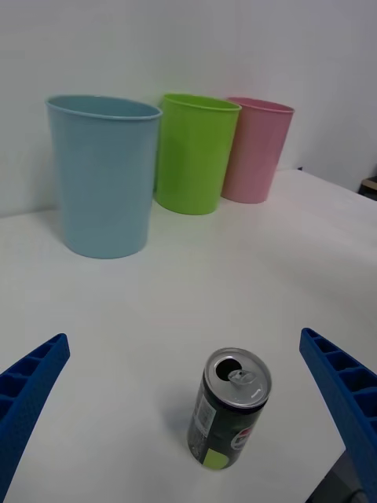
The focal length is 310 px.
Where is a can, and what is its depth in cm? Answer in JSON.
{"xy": [228, 409], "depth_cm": 22.0}
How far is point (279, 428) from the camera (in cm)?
30.8
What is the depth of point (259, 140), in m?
0.688
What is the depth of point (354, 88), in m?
1.070
